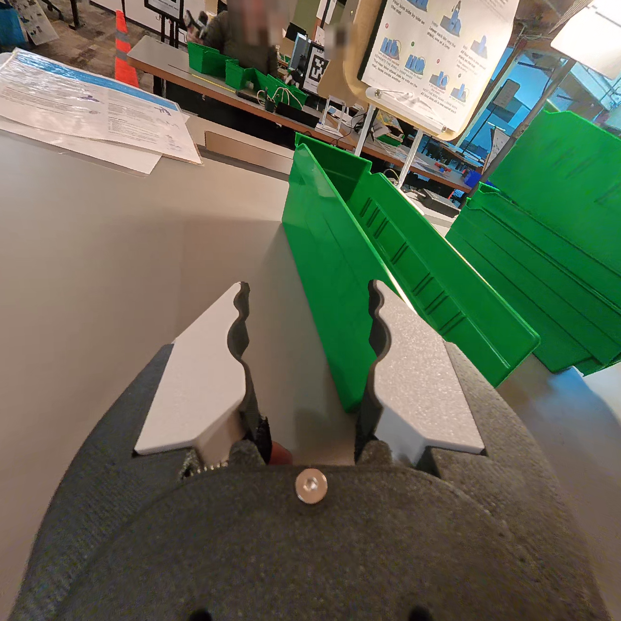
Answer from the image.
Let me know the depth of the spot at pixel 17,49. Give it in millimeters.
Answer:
The depth is 400 millimeters.
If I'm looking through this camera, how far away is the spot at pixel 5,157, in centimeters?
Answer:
It's about 23.8 centimeters away.
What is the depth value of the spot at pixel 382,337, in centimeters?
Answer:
Approximately 9.9 centimeters.
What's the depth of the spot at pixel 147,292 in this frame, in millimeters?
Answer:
Around 200 millimeters.
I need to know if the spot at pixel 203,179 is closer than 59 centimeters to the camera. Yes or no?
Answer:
yes
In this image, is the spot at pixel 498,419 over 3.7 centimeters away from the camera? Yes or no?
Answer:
yes
